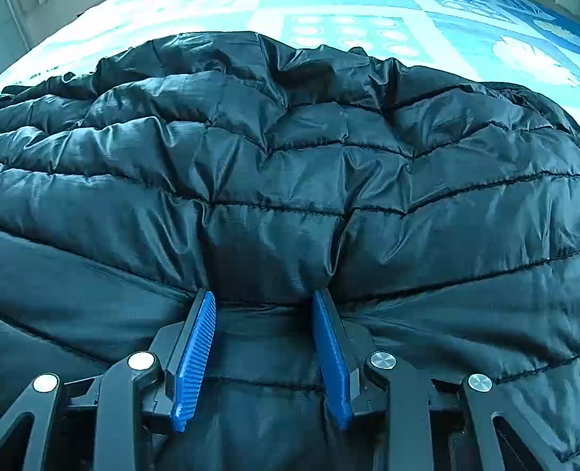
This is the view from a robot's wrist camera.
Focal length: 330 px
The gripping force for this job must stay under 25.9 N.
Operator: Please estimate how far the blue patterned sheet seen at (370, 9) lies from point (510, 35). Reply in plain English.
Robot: Between the blue patterned sheet seen at (370, 9) and point (510, 35), the distance is 8.6 inches.
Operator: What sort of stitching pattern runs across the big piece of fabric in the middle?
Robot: Roughly parallel stitched lines run across it, dividing it into puffy quilted bands.
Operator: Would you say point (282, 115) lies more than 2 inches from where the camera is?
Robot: yes
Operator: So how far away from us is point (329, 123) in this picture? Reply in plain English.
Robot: From where the picture was taken, point (329, 123) is about 5.6 inches away.
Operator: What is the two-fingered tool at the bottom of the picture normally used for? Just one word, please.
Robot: Gripping
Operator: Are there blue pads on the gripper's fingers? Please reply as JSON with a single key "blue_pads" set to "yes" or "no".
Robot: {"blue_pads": "yes"}
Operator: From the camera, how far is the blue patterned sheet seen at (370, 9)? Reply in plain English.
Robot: Seen from the camera, the blue patterned sheet seen at (370, 9) lies at a depth of 14.5 inches.
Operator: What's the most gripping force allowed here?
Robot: Under 25.9 N
